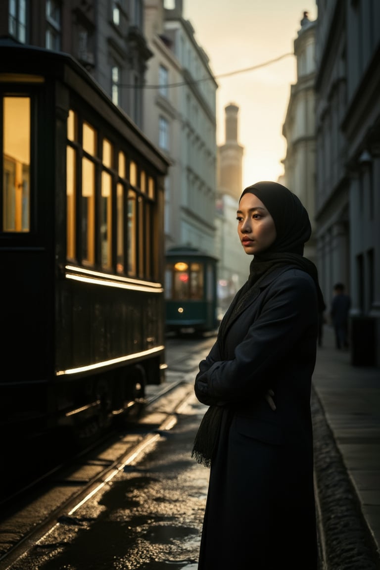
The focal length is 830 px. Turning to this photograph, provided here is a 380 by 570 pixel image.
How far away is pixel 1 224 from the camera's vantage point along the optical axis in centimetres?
641

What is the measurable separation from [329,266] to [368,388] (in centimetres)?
2644

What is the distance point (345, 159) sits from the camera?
28.4 metres

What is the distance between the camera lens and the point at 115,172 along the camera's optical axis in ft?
28.3

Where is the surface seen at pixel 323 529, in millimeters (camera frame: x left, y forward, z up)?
(-826, 5168, -1513)

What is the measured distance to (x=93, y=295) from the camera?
742 cm

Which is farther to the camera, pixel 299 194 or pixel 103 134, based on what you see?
pixel 299 194

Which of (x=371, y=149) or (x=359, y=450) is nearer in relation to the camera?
(x=359, y=450)

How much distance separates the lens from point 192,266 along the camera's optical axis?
30.9 meters

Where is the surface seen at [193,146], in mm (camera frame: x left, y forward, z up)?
(-223, 57750, 9609)

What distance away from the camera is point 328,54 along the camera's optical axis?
34.2 meters

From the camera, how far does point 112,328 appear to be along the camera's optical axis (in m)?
8.12

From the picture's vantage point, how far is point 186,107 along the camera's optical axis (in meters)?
54.8

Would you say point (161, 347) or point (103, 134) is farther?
point (161, 347)

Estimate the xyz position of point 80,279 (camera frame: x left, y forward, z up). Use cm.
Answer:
(92, 703, 5)

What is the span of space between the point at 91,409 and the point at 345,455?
2404mm

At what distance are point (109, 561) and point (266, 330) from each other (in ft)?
8.58

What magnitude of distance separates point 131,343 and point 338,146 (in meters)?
26.2

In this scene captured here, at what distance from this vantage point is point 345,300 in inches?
864

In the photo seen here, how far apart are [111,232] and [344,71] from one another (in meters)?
23.4

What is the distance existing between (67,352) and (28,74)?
218 cm

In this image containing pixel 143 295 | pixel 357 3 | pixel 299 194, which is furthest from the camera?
pixel 299 194

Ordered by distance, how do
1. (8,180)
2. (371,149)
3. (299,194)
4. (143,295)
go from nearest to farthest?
(8,180), (143,295), (371,149), (299,194)
